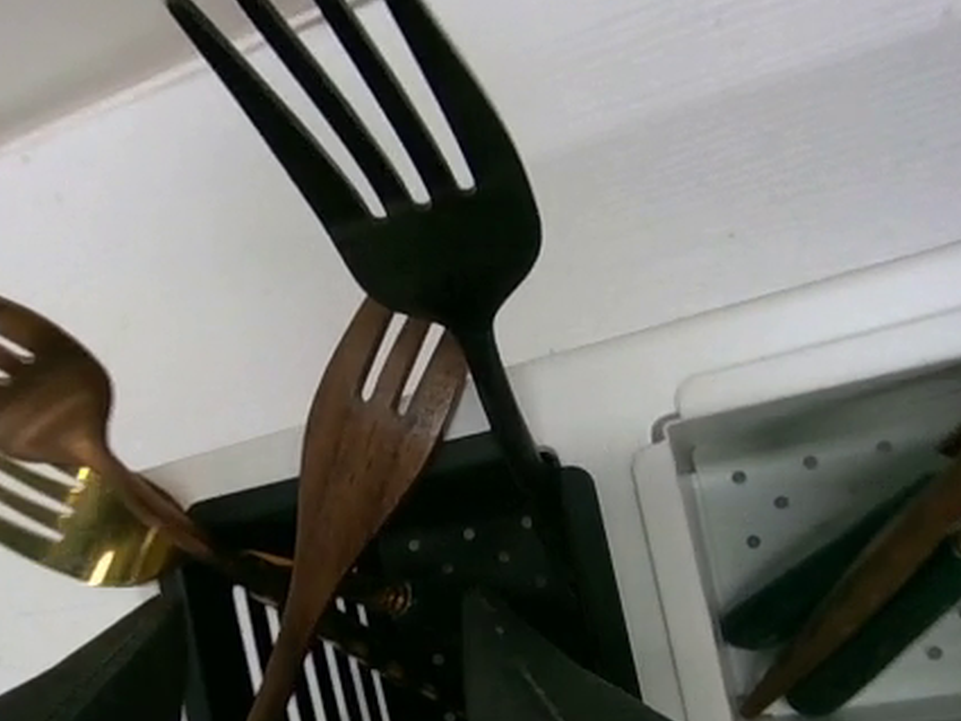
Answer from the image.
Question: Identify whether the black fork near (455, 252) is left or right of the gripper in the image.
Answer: right

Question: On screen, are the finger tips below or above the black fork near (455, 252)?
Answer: below

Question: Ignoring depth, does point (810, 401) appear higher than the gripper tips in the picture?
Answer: yes

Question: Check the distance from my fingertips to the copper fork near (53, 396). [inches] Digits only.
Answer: 2.3

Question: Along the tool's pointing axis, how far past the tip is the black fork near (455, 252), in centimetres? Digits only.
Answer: 1.9

